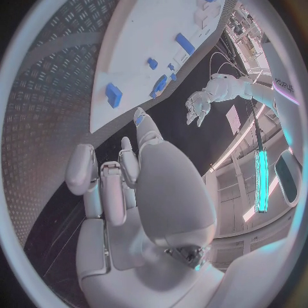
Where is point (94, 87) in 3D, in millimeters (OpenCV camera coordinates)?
(-72, -68, 84)

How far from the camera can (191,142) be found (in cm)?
111.4

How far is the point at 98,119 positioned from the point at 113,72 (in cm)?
8.2

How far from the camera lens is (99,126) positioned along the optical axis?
0.555ft

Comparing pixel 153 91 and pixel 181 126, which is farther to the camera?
pixel 181 126

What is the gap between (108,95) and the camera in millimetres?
104

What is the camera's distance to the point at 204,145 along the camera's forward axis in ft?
3.602

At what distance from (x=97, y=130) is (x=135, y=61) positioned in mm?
146

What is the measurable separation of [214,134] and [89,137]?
1.361m

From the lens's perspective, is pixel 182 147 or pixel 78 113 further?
pixel 182 147

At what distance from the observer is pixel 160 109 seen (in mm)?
1035

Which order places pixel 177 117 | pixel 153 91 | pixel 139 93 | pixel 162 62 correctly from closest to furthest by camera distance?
pixel 162 62, pixel 139 93, pixel 153 91, pixel 177 117

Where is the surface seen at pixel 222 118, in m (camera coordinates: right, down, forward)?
(1.001, -0.401, 0.933)

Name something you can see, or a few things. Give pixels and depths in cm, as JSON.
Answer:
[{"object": "blue block", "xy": [113, 94], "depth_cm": 10.2}]

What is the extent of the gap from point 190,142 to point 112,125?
1101 mm

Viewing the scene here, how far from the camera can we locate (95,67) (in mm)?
65

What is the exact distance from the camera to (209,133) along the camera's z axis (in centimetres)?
103.2

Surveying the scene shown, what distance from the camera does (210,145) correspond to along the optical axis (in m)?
1.084
